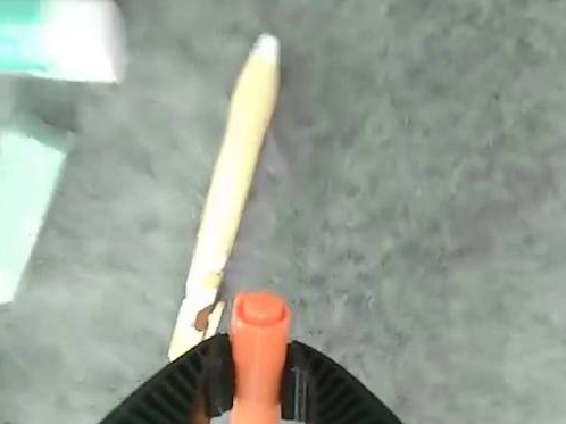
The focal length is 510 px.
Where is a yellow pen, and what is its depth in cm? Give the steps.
Position in the image: (232, 193)
Edges: (207, 193), (246, 203)
Apparent size = √((246 − 207)² + (203 − 193)²) = 40 px
Physical size ≈ 1.3 cm
Depth = focal length × physical size ÷ apparent size = 510 × 1.3 ÷ 40 = 16.6 cm
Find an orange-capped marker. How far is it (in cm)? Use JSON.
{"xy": [259, 341], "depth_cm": 11.8}
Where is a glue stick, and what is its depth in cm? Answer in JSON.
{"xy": [24, 41], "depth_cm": 13.3}
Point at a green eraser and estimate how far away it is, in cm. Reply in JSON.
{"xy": [13, 212], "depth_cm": 16.2}
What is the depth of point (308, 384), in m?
0.12
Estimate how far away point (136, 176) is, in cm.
16.5
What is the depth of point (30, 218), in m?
0.16
